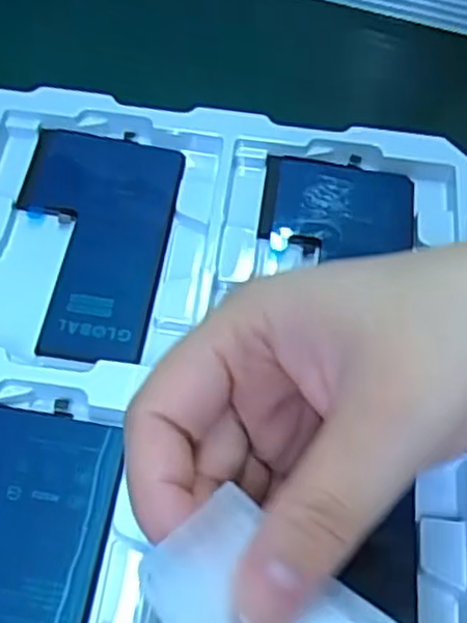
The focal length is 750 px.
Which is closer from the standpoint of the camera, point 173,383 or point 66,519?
point 173,383

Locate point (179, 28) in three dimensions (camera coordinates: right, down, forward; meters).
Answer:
(-0.038, -0.198, 0.528)

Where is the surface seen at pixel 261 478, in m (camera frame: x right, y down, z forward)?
(0.008, 0.048, 0.213)

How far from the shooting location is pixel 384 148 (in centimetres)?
33.2

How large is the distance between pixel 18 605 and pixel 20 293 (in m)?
0.12

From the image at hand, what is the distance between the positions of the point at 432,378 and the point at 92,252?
17.7 centimetres

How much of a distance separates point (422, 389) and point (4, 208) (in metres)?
0.21

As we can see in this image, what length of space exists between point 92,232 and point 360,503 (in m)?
0.19

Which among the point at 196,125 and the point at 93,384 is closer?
the point at 93,384

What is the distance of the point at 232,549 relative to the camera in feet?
0.57

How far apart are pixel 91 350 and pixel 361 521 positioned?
148 mm

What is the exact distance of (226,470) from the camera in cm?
19.6

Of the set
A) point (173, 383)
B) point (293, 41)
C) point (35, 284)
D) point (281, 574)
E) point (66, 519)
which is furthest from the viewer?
point (293, 41)

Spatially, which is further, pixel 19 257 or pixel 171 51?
pixel 171 51

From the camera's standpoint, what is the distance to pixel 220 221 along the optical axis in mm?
307

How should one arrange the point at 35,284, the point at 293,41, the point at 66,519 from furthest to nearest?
the point at 293,41 → the point at 35,284 → the point at 66,519

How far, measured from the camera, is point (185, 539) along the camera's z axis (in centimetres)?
16.5

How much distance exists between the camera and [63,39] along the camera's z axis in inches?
22.12

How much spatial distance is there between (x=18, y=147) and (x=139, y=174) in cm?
5.9

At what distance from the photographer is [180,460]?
180mm

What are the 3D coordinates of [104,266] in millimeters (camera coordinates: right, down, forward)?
(-52, -18, 301)

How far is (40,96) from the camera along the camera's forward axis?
338mm

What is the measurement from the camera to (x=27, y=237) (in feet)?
1.02
